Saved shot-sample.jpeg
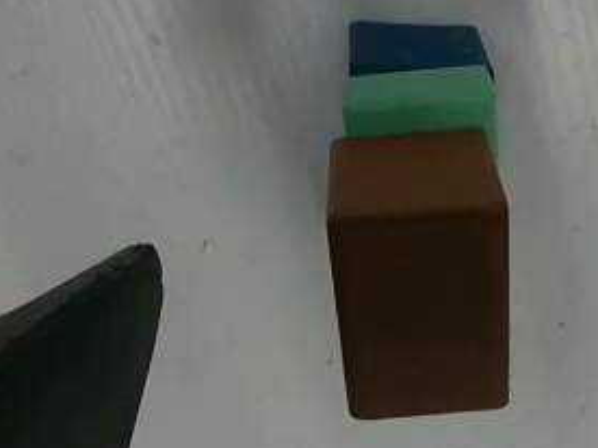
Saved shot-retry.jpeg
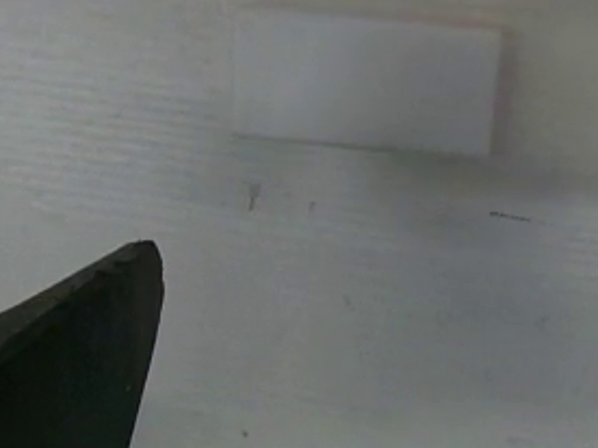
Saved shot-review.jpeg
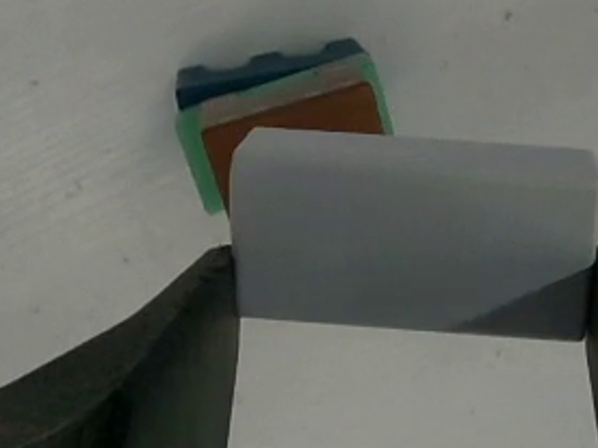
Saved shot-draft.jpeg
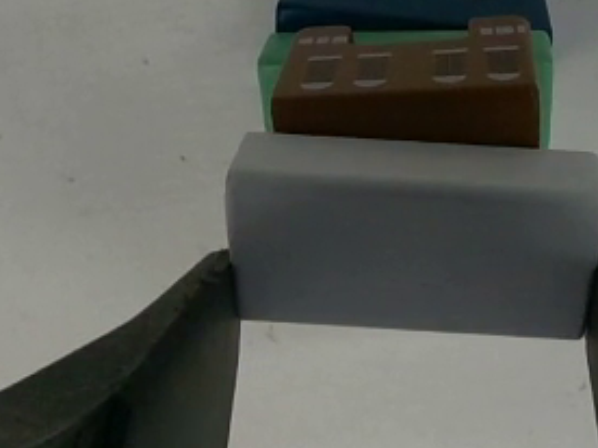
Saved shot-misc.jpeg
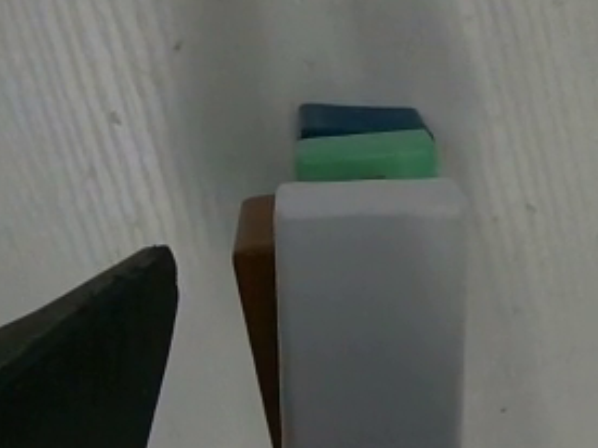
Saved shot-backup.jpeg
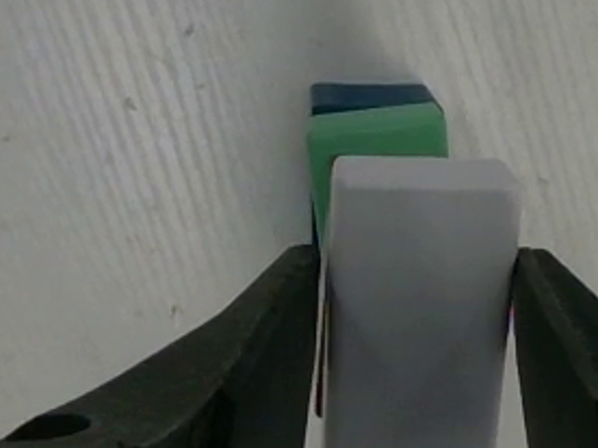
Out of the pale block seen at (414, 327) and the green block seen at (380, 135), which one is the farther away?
The green block

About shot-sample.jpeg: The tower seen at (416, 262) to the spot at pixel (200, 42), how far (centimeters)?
8.8 cm

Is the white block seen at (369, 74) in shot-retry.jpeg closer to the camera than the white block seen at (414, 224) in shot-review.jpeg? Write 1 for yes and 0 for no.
0

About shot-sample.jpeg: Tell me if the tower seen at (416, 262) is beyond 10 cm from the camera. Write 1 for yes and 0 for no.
1

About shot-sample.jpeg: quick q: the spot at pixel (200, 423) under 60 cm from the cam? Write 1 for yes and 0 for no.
1

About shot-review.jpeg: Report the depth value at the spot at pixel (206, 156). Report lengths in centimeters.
23.5 cm

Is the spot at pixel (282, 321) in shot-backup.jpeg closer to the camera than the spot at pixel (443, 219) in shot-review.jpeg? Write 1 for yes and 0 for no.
1

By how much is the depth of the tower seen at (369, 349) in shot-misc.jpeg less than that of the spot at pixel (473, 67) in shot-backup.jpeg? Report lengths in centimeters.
7.9 cm

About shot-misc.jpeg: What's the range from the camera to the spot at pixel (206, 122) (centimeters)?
21.7 cm

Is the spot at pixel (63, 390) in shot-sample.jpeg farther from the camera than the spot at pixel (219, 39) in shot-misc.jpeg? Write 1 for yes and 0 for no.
0

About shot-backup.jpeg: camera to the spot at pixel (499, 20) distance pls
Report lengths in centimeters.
21.2 cm

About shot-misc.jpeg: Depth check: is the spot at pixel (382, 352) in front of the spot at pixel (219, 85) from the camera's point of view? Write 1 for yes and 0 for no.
1

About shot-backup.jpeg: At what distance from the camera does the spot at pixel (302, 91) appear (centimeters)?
21.8 cm

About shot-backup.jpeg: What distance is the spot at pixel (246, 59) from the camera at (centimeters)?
21.5 cm

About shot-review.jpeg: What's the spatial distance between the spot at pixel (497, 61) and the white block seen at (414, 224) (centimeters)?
17.2 cm

